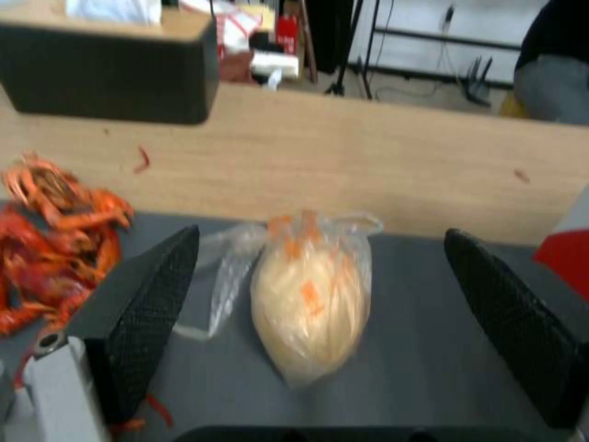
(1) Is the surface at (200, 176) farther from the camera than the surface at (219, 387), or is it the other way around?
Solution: The surface at (200, 176).
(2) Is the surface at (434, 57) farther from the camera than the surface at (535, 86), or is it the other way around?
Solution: The surface at (434, 57).
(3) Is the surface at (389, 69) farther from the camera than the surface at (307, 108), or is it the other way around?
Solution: The surface at (389, 69).
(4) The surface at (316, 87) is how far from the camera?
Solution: 2.20 m.
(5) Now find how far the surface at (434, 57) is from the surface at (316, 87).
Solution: 1.05 m.
